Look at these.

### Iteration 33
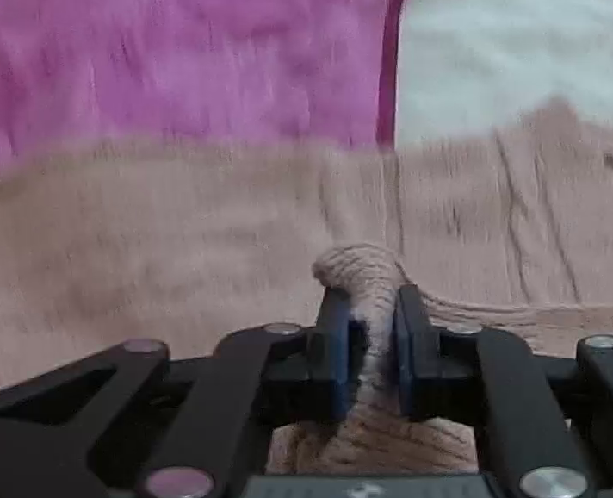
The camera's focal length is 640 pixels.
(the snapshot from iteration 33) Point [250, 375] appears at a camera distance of 9.1 centimeters.

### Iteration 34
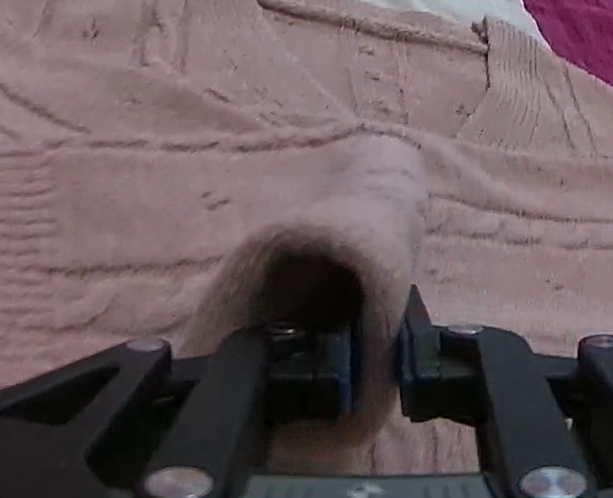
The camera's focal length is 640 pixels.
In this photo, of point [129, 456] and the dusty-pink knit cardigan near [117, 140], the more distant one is the dusty-pink knit cardigan near [117, 140].
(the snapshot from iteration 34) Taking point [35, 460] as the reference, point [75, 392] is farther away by 2.1 centimeters.
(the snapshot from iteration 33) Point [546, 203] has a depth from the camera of 25.3 centimeters.
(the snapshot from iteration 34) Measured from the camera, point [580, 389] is 9.0 centimeters away.
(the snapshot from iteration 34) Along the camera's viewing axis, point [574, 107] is 33.2 centimeters out.
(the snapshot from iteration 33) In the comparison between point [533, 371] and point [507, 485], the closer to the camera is point [507, 485].
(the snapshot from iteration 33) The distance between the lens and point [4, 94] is 28.7 centimeters.
